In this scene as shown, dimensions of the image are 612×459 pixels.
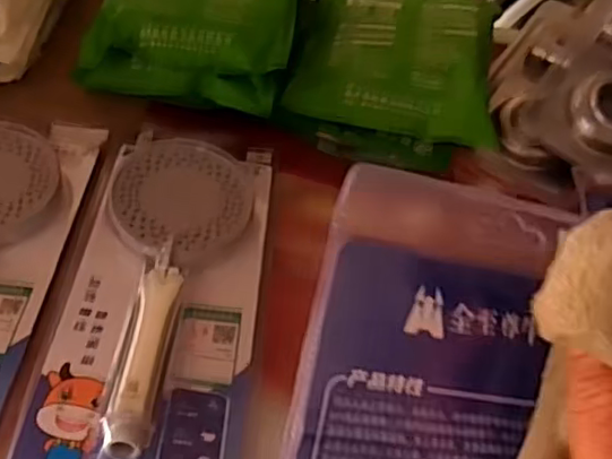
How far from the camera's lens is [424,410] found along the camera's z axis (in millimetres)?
268

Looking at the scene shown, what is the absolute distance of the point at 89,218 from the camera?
517 mm

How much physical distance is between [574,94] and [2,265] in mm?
491

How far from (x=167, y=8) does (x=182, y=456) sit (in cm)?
37.1

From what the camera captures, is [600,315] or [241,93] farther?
[241,93]

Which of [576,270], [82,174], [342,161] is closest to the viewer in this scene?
[576,270]

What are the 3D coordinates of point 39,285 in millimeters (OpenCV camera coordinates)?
(-187, 39, 468)

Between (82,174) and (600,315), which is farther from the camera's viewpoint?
(82,174)

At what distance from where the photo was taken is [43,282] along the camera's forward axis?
0.470 meters

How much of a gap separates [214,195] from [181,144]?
58mm

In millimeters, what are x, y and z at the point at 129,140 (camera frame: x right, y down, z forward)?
(-154, -77, 585)

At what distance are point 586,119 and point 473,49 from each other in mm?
115

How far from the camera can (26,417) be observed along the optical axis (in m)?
0.393

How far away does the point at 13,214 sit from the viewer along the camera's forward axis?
48.4cm

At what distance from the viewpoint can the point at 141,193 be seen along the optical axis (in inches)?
19.45

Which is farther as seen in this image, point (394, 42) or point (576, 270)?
point (394, 42)

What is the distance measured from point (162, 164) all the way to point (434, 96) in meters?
0.247

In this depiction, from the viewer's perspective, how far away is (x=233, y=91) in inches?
23.39

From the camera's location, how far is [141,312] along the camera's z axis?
17.21 inches

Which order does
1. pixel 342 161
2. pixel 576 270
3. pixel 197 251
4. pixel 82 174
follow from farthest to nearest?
pixel 342 161 → pixel 82 174 → pixel 197 251 → pixel 576 270

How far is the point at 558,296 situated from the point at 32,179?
408 mm

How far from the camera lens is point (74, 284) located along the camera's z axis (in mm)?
468

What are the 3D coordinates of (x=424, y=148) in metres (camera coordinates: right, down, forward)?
(0.101, -0.070, 0.602)
